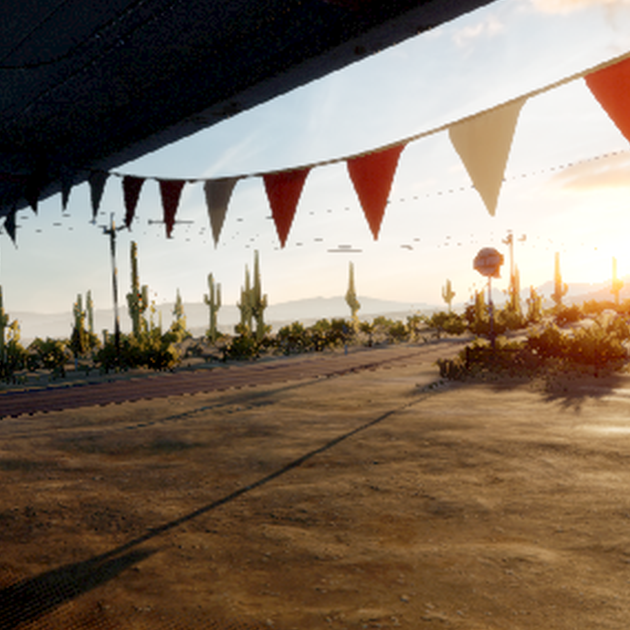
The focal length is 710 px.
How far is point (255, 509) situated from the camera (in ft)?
34.2

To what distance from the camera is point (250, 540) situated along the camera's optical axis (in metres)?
9.00

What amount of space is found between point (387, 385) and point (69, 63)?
2178 cm

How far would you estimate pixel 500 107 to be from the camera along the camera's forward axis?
103 inches

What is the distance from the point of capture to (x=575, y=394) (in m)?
21.5

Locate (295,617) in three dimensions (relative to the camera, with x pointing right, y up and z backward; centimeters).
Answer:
(-24, -289, -676)

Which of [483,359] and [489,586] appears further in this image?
[483,359]

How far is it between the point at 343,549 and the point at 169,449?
23.2 ft

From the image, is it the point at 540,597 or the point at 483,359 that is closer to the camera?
the point at 540,597

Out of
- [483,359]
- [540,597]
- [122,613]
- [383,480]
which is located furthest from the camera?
[483,359]

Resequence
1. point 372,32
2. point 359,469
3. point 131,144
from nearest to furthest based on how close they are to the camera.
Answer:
1. point 372,32
2. point 131,144
3. point 359,469

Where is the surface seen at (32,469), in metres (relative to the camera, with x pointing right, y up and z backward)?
(-5.57, -3.05, -13.04)

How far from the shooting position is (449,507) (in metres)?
10.5

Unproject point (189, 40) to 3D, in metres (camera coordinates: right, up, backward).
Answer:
(-0.69, 1.45, -3.72)

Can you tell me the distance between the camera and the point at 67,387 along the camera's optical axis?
28066mm

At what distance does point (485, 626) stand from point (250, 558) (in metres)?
2.87

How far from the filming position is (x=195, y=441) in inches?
612

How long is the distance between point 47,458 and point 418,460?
7295 millimetres

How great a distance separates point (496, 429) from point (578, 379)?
10924 millimetres

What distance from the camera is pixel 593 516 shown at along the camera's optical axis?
32.8 feet

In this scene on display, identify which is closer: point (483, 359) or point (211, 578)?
point (211, 578)

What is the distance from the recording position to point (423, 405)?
19.4 meters

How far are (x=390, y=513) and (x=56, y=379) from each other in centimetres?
2724
